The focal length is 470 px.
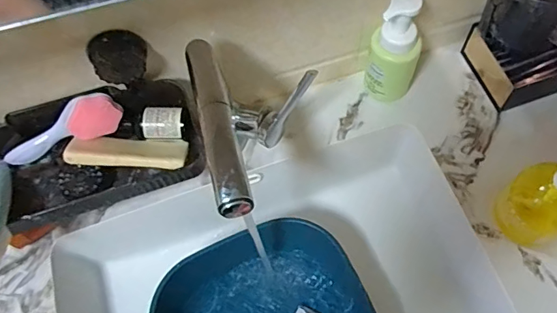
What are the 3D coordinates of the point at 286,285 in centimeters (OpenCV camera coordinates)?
(1.4, 17.9, 65.1)

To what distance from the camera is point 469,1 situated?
25.03 inches

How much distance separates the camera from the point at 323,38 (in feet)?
2.03

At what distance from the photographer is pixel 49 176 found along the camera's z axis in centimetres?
58.6

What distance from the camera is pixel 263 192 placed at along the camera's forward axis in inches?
27.83

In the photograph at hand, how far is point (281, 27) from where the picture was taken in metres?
0.58

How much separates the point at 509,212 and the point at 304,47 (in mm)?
329

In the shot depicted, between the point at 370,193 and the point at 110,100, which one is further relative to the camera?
the point at 370,193

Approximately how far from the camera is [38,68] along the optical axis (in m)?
0.54

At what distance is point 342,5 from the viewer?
0.57 m

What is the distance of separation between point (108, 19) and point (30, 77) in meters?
0.11

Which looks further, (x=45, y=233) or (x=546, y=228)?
(x=45, y=233)

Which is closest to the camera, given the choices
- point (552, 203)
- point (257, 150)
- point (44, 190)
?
point (552, 203)

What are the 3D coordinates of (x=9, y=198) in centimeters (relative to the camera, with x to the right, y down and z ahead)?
(-28.4, 4.6, 53.5)

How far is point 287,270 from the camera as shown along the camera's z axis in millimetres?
651

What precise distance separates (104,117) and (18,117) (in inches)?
3.75

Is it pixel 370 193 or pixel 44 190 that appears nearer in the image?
pixel 44 190

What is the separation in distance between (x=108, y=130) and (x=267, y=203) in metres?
0.25

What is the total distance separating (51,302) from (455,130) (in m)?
0.56

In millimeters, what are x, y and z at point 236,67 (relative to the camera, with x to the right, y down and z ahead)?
(-50, -112, 611)

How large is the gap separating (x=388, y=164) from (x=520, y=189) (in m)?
0.21

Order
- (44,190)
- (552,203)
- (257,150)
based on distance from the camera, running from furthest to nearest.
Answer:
(257,150) → (44,190) → (552,203)

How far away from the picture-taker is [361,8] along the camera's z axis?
1.909 feet
